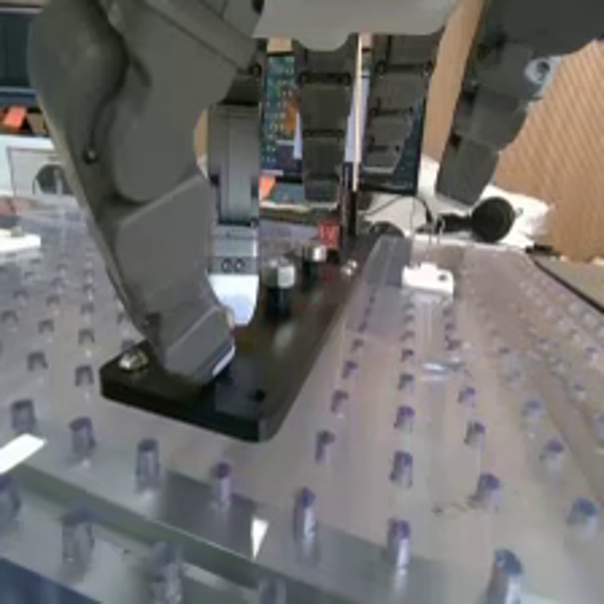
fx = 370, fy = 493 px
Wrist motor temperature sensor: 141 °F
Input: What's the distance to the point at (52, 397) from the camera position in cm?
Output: Looks like 13 cm.
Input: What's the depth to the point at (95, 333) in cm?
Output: The depth is 18 cm.
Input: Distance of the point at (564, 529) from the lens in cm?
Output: Maybe 10 cm.
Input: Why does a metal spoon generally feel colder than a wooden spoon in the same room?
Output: Metal conducts heat away from the hand more quickly than wood does.
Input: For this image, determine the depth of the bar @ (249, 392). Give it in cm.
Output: Somewhere near 13 cm.
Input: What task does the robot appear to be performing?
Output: The robotic hand appears to be reaching for or handling a part on the black plate.
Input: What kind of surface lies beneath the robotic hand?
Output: A clear, transparent board with rows of small pegs.
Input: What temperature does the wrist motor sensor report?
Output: 141 °F
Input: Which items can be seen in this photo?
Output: Grey robotic fingers, a black plate with metal fittings, a clear pegged board, a small white object and a screen.
